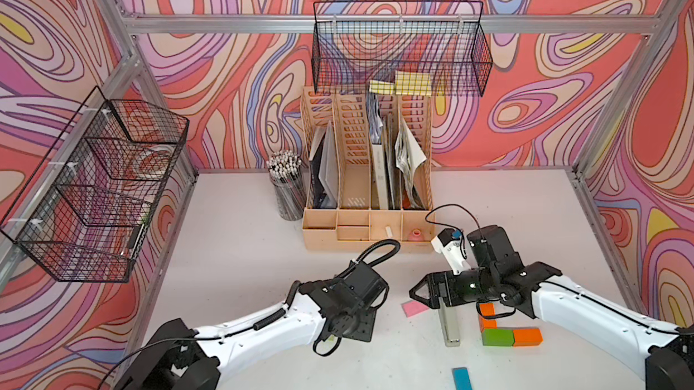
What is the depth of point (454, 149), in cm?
122.2
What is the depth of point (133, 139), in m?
0.902
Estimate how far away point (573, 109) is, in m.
1.120
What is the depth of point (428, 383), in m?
0.844
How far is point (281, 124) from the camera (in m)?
1.149
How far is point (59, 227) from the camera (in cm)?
70.3
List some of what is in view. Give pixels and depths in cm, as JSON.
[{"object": "dark green block near organizer", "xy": [496, 337], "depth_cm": 91.3}, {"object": "yellow sticky note block", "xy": [405, 85], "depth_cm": 84.4}, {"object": "black white stapler", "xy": [450, 319], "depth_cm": 89.8}, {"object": "clear cup of pencils", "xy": [288, 173], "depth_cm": 97.7}, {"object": "teal block", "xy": [463, 387], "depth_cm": 83.2}, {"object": "beige desk organizer", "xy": [371, 154], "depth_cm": 88.0}]
